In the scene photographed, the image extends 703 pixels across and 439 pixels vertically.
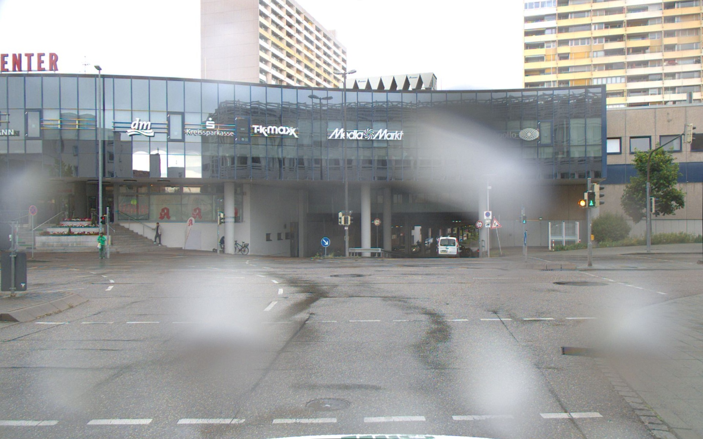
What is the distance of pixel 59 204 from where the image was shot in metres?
47.9

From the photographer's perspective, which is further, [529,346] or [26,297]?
[26,297]

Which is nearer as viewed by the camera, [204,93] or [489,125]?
[204,93]

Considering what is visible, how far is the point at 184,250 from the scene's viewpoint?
4685 centimetres

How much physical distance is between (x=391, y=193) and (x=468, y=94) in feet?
45.0

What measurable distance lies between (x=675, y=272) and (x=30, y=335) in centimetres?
1807

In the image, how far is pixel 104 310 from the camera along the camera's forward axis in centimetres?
1097

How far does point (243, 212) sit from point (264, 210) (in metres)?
3.15

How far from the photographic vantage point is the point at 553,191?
54.0 meters

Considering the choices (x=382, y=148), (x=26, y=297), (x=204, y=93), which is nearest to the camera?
(x=26, y=297)

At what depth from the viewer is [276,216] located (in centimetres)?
5468

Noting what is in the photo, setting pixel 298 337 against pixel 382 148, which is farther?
pixel 382 148

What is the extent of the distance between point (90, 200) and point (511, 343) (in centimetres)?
4703

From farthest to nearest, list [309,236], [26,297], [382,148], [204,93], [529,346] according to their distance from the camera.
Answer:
[309,236] → [382,148] → [204,93] → [26,297] → [529,346]

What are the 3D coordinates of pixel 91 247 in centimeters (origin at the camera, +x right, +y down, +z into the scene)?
(-1881, 211, 4181)

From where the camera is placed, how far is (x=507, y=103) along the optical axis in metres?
47.4

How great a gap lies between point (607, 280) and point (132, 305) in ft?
40.7

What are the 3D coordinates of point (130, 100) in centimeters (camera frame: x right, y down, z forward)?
(-1619, -783, 4221)

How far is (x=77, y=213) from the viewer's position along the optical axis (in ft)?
146

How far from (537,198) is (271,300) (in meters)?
45.8

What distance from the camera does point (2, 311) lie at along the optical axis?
31.5 feet

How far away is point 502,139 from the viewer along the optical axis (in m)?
47.4

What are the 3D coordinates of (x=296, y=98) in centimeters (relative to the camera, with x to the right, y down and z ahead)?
(-470, -868, 4584)
